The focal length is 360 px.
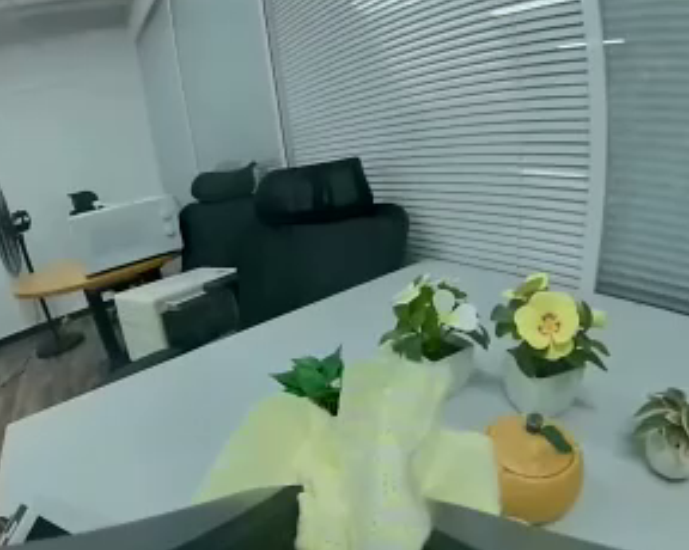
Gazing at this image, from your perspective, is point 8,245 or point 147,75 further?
point 147,75

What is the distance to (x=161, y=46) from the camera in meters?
2.267

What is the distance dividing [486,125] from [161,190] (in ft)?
10.514

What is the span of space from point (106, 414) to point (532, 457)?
541 mm

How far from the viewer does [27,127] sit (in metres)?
2.390

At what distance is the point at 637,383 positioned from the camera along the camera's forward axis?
39.2cm

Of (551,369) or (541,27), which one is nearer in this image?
(551,369)

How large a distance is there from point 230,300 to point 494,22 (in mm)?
1057

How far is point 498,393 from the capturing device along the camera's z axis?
42.2 cm

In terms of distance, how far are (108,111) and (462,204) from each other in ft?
11.049

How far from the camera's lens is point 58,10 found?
224.3cm

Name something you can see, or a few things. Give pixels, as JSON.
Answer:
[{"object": "yellow cloth", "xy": [362, 465]}]

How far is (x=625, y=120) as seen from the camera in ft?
1.857

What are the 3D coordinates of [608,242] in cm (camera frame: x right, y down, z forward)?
(53.6, -7.3, 65.0)

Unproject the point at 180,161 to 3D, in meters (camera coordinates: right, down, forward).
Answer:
(-1.221, -0.876, 2.521)

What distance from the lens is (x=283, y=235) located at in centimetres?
108.2

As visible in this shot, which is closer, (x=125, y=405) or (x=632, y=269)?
(x=125, y=405)

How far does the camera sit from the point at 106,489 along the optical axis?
0.310 metres
